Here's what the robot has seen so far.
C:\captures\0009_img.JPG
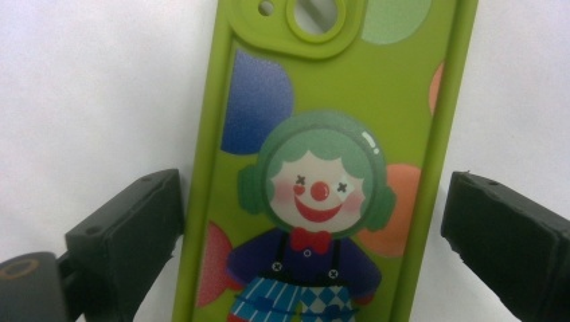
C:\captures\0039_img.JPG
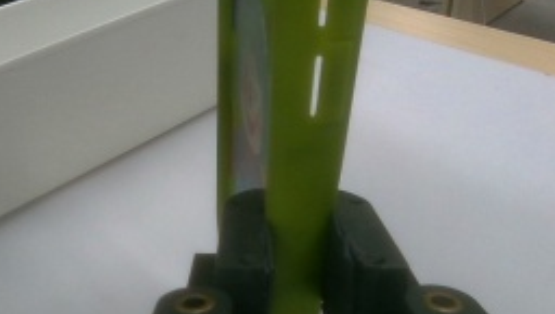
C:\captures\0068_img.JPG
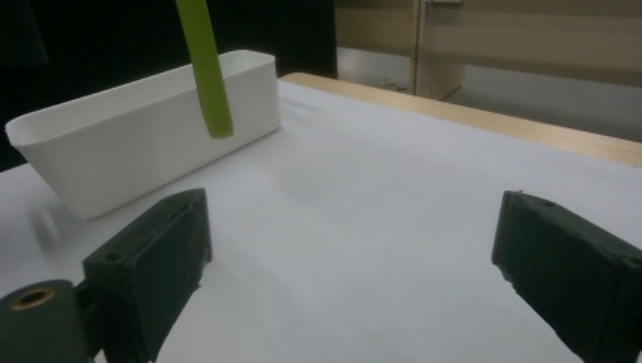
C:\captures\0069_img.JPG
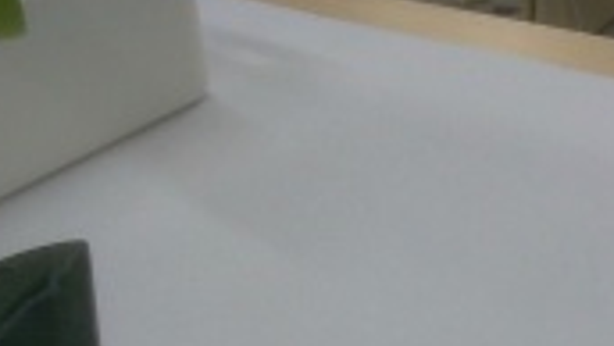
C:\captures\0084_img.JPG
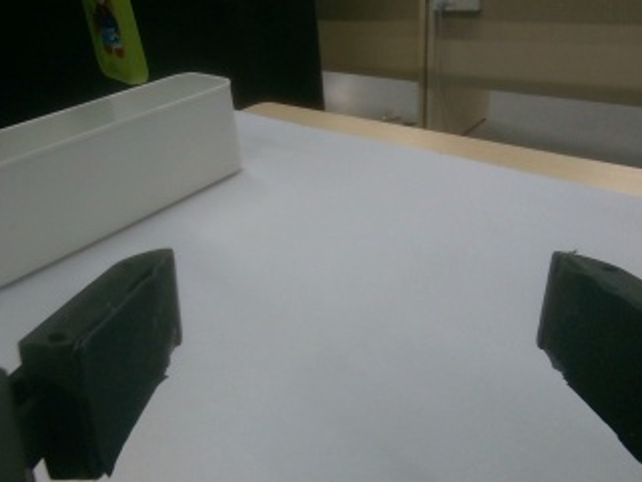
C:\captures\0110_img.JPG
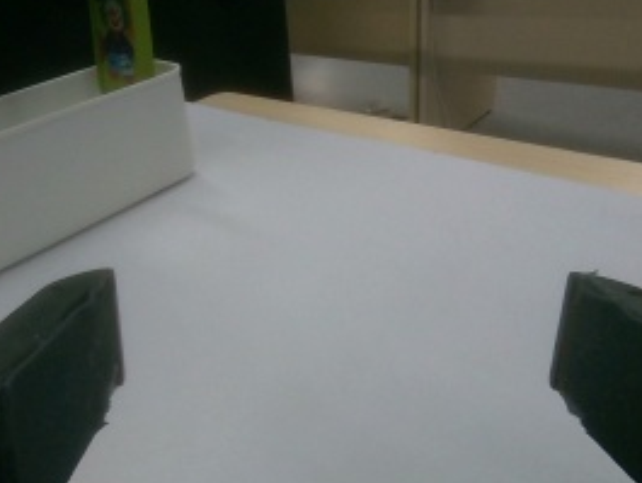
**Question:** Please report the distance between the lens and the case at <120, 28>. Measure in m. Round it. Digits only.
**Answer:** 0.41

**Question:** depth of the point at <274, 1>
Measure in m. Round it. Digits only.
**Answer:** 1.34

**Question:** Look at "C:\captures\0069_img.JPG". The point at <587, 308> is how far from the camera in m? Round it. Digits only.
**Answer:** 0.28

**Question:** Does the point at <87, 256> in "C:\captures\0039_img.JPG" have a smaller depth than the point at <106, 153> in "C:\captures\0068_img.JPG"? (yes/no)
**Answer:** Yes.

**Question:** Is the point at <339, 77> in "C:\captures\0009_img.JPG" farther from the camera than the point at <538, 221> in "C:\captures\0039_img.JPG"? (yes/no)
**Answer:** No.

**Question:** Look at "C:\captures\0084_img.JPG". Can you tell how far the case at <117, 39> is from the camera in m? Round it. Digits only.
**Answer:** 0.36

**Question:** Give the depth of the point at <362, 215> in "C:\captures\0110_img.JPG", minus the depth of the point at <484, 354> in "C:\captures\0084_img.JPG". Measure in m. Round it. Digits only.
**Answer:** 0.15

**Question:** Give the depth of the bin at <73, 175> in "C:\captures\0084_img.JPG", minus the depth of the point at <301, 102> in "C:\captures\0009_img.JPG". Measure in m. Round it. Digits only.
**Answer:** 0.26

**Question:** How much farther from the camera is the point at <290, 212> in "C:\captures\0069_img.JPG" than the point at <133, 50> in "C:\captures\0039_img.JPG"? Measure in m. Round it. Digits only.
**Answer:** 0.07

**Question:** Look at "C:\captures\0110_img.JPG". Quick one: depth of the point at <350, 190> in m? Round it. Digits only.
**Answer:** 0.43

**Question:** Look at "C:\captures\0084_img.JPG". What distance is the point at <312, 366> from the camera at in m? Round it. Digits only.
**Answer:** 0.25

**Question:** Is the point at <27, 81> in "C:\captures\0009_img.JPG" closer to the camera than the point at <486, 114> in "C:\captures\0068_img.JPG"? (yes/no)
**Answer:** Yes.

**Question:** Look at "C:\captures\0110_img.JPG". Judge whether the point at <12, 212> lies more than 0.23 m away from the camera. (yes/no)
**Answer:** Yes.

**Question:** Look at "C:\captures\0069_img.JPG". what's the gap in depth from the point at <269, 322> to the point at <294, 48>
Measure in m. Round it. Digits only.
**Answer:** 0.23

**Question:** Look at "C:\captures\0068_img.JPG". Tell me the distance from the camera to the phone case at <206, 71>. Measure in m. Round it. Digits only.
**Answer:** 0.18

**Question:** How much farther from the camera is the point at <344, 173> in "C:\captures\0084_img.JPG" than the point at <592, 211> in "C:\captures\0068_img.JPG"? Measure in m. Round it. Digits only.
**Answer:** 0.17

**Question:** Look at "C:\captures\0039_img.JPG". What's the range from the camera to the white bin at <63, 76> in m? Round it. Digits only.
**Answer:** 0.27

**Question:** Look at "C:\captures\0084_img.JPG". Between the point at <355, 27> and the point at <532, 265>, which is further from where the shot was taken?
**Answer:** point at <355, 27>

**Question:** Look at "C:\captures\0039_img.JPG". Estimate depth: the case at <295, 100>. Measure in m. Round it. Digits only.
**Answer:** 0.08

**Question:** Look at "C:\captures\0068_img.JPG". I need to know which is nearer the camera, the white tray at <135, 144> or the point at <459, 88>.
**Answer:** white tray at <135, 144>

